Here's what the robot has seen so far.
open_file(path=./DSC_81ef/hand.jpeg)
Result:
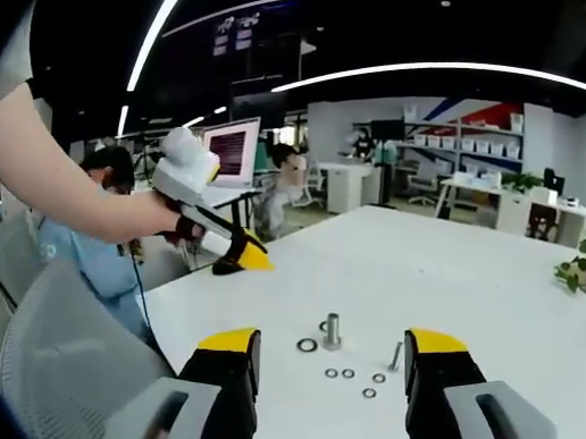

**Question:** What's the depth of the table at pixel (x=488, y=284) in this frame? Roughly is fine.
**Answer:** 0.45 m

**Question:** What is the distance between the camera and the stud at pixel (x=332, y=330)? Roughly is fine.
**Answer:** 0.34 m

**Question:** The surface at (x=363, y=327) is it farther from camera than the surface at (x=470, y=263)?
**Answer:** no

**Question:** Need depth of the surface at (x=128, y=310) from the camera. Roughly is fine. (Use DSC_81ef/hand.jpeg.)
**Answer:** 0.55 m

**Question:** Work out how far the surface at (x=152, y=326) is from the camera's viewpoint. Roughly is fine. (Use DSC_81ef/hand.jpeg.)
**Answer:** 0.40 m

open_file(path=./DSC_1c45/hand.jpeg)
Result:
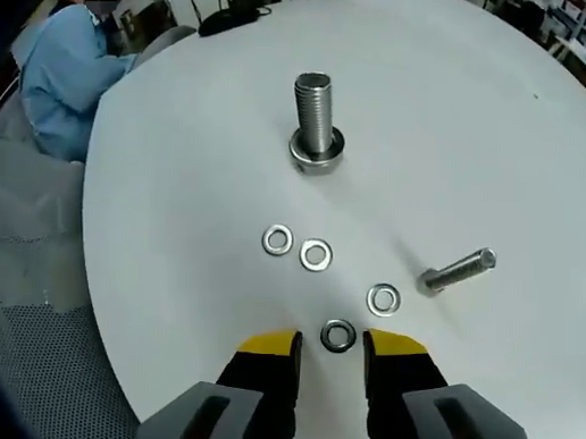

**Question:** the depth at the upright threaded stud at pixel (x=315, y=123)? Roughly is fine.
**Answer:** 0.12 m

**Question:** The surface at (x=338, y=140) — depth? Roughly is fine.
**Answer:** 0.15 m

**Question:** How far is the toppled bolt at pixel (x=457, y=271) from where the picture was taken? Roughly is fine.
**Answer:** 0.08 m

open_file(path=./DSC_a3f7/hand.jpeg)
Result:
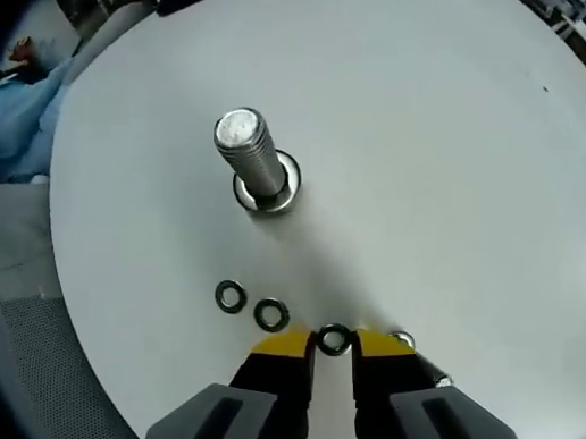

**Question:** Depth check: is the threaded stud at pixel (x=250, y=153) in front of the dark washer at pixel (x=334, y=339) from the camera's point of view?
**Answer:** yes

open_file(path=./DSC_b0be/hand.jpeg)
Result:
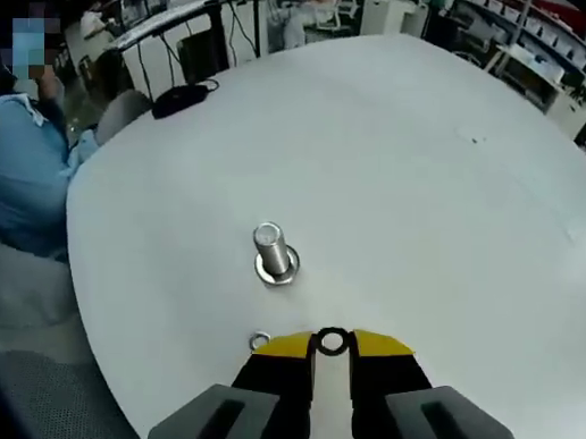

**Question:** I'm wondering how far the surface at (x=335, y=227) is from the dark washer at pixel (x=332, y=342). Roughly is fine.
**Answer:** 0.11 m

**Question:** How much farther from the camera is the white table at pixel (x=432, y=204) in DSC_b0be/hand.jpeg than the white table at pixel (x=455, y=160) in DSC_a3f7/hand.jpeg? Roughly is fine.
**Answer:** 0.10 m

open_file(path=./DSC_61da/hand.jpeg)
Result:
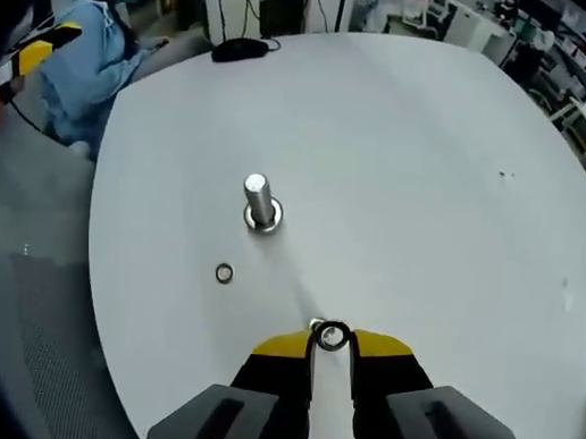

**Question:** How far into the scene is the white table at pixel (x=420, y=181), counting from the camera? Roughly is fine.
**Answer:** 0.25 m

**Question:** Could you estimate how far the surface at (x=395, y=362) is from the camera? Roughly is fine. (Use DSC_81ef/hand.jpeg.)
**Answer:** 0.28 m

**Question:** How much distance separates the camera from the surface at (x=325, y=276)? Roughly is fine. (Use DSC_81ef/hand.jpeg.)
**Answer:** 0.59 m

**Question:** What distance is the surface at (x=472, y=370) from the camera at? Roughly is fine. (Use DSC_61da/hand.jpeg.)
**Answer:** 0.16 m

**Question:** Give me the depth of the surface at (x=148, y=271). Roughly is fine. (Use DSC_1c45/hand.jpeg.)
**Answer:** 0.15 m

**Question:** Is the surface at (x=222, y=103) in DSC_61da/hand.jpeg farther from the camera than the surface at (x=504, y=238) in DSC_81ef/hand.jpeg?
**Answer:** no

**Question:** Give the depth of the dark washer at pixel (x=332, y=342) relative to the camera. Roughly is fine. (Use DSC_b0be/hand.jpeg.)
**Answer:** 0.17 m

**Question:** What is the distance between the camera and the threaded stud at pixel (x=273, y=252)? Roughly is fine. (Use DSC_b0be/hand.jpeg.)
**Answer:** 0.16 m

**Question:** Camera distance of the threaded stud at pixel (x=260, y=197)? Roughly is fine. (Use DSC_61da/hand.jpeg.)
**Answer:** 0.18 m

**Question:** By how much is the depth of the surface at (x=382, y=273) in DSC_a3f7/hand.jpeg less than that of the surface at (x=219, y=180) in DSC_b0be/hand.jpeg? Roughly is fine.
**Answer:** 0.14 m

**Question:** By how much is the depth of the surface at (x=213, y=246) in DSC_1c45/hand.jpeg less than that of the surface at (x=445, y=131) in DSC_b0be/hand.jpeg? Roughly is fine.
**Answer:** 0.16 m

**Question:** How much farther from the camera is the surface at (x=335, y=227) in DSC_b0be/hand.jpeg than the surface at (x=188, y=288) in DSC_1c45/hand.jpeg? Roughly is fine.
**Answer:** 0.09 m

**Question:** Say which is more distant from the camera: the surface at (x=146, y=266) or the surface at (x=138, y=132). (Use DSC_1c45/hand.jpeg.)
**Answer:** the surface at (x=138, y=132)

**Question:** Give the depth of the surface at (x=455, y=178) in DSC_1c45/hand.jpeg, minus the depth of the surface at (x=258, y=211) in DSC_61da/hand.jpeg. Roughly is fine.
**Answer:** -0.06 m

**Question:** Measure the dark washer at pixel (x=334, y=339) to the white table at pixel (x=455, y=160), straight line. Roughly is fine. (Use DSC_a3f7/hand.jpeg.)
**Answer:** 0.14 m

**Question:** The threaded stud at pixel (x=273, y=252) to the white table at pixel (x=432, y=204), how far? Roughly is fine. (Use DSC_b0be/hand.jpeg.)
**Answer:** 0.19 m

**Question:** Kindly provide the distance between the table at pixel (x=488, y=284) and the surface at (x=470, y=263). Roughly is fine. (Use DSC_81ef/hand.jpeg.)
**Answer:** 0.13 m

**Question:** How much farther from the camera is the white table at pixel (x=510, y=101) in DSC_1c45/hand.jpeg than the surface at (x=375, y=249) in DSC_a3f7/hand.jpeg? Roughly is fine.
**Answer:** 0.05 m

